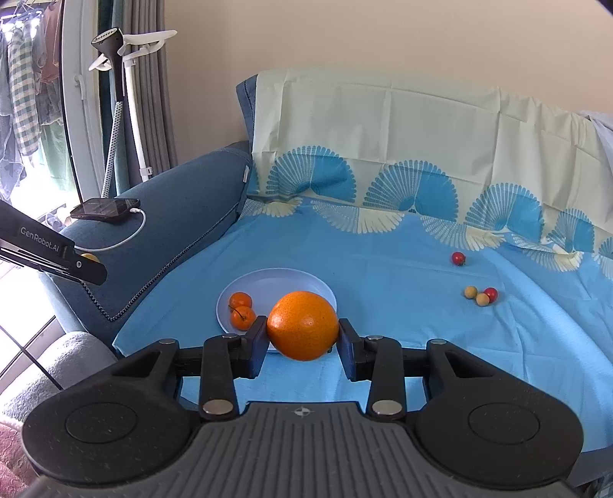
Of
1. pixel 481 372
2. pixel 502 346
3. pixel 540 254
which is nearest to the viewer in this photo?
pixel 481 372

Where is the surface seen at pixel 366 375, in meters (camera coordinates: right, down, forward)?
(0.022, 0.042, 0.093)

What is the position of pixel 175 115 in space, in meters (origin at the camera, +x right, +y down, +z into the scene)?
(-0.549, -0.605, 1.027)

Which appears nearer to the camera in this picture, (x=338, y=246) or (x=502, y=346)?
(x=502, y=346)

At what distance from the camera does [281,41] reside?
75.7 centimetres

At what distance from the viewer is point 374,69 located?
64.9cm

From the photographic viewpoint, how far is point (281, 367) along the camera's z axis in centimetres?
38.3

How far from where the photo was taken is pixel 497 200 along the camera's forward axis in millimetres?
667

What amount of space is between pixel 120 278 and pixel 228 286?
0.192 meters

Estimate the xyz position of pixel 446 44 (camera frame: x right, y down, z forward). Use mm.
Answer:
(421, -630, 596)

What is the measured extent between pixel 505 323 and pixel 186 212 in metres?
0.682

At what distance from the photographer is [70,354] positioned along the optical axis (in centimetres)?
27.5

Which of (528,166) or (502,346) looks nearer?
(502,346)

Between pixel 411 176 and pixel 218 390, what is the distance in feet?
2.538

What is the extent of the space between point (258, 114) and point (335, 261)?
1.671 ft

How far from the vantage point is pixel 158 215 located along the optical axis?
50.9 cm

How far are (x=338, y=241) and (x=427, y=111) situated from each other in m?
0.435

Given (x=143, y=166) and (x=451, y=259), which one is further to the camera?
(x=143, y=166)

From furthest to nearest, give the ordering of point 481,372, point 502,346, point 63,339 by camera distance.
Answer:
point 502,346 → point 63,339 → point 481,372

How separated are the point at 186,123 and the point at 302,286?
939 millimetres

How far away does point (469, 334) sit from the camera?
0.410 metres

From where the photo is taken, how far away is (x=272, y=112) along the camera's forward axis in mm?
757

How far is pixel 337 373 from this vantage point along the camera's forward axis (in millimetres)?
372
